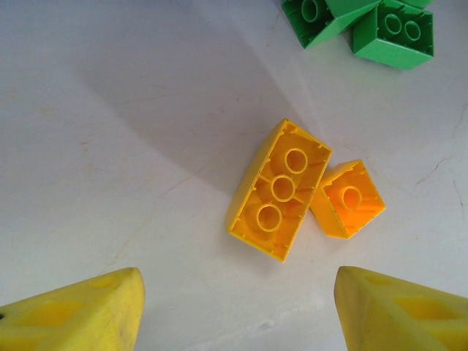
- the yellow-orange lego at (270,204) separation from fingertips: 0.05 meters
